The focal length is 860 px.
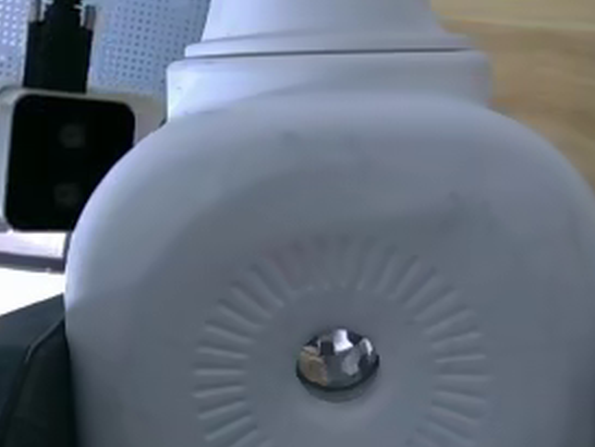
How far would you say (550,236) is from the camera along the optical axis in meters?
0.084

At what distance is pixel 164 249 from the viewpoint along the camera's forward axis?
0.082 meters

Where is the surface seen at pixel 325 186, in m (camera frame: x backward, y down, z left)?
(-0.082, -0.003, -0.003)

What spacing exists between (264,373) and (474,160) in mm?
30

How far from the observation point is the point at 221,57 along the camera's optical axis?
0.091 m

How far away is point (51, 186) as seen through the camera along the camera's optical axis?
24.7cm

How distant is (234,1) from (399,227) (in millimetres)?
32

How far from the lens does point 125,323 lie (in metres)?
0.084

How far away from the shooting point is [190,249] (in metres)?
0.082

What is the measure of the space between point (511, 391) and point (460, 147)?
1.00 inches

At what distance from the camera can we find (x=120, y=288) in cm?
8.3

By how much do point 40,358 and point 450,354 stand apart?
1.59 inches

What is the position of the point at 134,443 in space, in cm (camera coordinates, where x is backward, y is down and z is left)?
(-8.7, 2.3, 1.7)

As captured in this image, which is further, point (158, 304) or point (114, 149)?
point (114, 149)

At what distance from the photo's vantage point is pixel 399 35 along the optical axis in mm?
89

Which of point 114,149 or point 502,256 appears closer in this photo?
point 502,256

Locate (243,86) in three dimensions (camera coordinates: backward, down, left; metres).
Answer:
(-0.090, -0.014, 0.006)

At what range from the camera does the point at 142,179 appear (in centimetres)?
8.3

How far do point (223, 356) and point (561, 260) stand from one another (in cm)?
3.5

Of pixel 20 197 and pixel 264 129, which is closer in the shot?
pixel 264 129

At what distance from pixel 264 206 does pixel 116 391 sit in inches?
0.95
